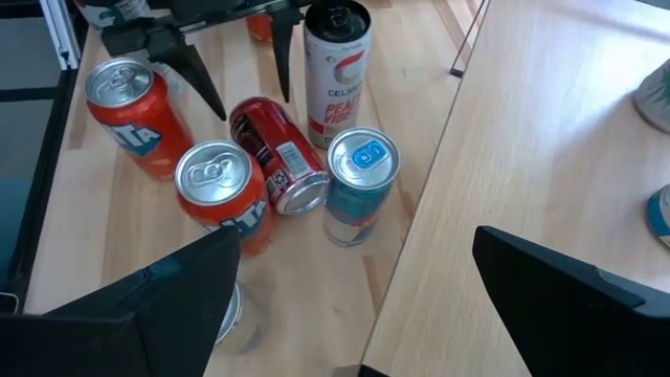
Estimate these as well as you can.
1. Treated as a south-up map, would the white can @ x=337, y=72 lie to the north of the fallen red can @ x=278, y=157?
no
2. In a y-up frame laid over the photo, is the y component of the offset vector from the white can @ x=337, y=72 toward the blue-topped can @ x=360, y=183 negative or positive?
negative
